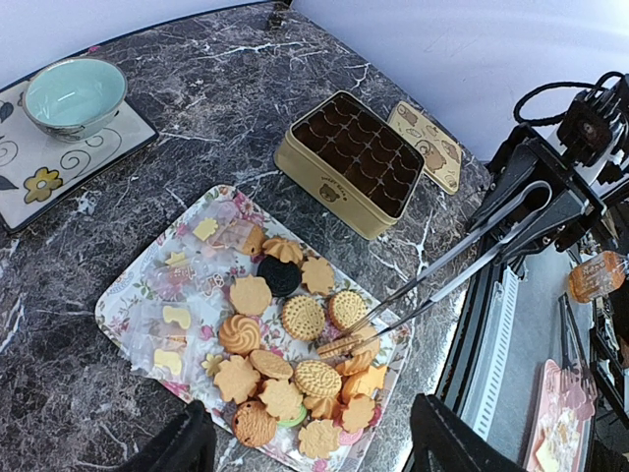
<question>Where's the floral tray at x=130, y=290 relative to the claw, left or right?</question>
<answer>Left</answer>
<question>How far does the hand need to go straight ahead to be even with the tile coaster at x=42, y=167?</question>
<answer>22.7 cm</answer>
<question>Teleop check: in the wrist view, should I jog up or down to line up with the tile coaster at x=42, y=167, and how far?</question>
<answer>Up by 4.1 cm</answer>
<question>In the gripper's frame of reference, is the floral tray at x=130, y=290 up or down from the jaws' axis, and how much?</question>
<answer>Down by 7.4 cm</answer>
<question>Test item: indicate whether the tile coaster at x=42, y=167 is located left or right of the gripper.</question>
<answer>Left</answer>
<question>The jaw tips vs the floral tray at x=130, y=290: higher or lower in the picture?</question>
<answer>Lower</answer>
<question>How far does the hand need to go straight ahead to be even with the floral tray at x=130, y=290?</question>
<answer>17.6 cm</answer>
